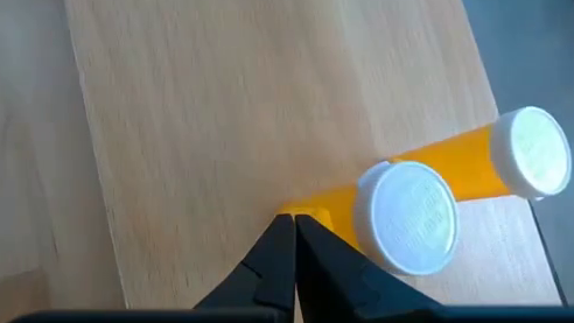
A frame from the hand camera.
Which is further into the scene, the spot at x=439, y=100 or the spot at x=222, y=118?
I'd go with the spot at x=439, y=100.
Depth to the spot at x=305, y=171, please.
I'd say 15.2cm.
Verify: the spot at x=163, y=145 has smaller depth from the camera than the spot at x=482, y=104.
yep
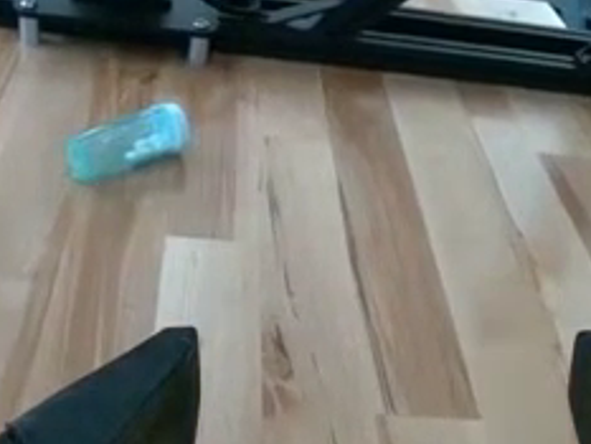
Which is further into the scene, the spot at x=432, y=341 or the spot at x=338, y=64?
I'd go with the spot at x=338, y=64.
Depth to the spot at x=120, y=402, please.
I'd say 8.1cm.
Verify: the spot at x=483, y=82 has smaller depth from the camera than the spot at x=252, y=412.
nope
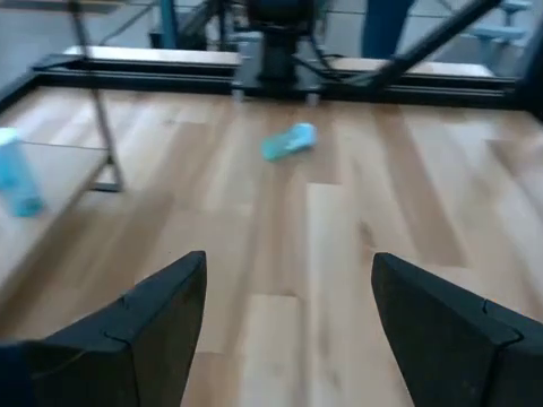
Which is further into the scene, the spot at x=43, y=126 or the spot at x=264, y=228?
I'd go with the spot at x=43, y=126.
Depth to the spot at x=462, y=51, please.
I'd say 166.1cm.
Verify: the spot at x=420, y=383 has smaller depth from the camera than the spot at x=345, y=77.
yep
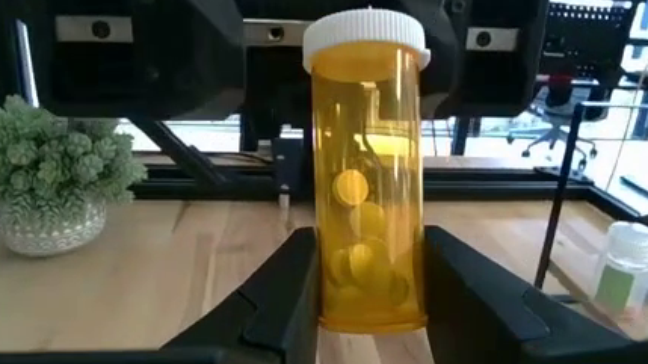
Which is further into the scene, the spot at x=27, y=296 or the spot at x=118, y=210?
I'd go with the spot at x=118, y=210.
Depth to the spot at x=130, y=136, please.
I'd say 46.0cm.
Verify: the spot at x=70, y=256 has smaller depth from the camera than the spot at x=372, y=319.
nope
